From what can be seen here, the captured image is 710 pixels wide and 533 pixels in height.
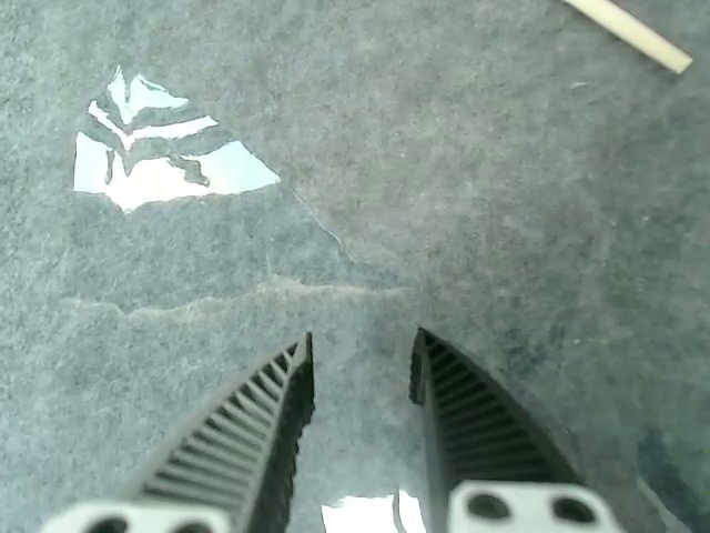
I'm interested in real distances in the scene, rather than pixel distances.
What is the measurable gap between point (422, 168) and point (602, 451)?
8.9 cm

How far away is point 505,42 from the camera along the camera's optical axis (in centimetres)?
14.8

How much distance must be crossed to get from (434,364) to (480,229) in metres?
0.05

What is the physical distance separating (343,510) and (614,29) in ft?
0.50

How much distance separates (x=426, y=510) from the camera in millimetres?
132

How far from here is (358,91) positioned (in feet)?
0.52

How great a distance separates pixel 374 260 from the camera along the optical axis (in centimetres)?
14.8

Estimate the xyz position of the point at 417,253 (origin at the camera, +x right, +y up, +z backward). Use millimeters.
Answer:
(19, 4, -145)

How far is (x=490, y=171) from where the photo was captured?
14.3 cm

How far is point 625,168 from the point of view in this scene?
0.13m

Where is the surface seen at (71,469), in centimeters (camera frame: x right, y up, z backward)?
(-9.2, -6.6, -16.5)

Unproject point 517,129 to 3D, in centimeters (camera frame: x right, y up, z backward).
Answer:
(4.7, 4.0, -14.3)

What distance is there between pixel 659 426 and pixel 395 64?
0.406 ft

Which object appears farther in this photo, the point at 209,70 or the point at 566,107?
the point at 209,70

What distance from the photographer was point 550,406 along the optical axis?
0.13m

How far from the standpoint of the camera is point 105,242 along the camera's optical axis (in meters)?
0.18

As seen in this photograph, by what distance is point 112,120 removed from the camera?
184 millimetres

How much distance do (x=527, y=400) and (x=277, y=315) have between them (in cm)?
7.5

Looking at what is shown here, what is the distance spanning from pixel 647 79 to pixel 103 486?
20.1 cm

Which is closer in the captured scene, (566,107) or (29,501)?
(566,107)

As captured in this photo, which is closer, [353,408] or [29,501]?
[353,408]
